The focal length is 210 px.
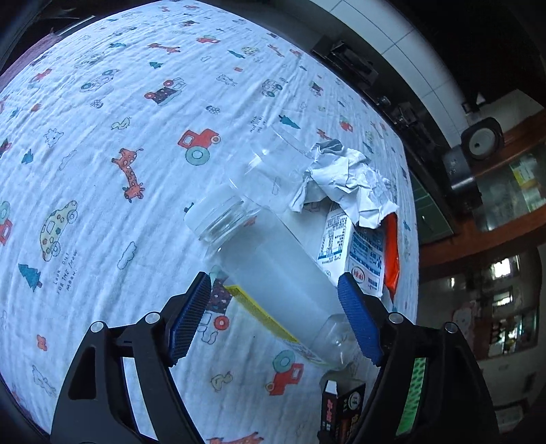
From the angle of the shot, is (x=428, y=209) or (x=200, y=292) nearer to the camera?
(x=200, y=292)

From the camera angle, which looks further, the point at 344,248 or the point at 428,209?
the point at 428,209

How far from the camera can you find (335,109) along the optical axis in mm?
342

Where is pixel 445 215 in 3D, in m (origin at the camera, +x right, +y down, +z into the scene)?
(0.823, -0.024, 0.770)

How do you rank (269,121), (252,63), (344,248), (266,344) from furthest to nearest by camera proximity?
(252,63) > (269,121) > (344,248) > (266,344)

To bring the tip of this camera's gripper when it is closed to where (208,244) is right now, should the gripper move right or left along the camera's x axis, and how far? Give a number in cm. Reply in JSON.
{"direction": "left", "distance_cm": 4.9}

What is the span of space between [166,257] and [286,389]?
0.15 metres

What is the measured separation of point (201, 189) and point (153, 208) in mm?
43

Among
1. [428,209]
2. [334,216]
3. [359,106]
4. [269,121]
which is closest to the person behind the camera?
[334,216]

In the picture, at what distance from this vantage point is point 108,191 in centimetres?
12.4

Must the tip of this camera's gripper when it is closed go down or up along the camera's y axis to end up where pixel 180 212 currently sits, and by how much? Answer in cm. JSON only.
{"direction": "up", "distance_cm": 4.1}

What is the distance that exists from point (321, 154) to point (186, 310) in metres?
0.17

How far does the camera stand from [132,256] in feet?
0.40

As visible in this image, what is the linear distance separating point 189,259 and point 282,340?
98 mm

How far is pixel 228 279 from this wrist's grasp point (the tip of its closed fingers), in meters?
0.04

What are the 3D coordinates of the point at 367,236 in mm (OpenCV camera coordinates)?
(93, 16, 198)

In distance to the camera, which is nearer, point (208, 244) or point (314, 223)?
point (208, 244)

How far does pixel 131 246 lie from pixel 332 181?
173 mm

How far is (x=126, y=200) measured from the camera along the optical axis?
5.15 inches

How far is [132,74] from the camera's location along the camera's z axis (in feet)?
0.52

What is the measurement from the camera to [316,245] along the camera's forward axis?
0.21 m

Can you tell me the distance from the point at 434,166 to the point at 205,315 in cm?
113.2

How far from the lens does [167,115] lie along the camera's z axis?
168 mm

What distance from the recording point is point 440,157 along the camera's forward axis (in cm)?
80.1

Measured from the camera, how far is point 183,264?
14.1cm

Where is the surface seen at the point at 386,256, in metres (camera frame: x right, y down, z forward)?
(0.112, 0.036, 0.189)

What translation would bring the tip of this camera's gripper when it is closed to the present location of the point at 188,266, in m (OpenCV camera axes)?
(-0.062, -0.002, 0.012)
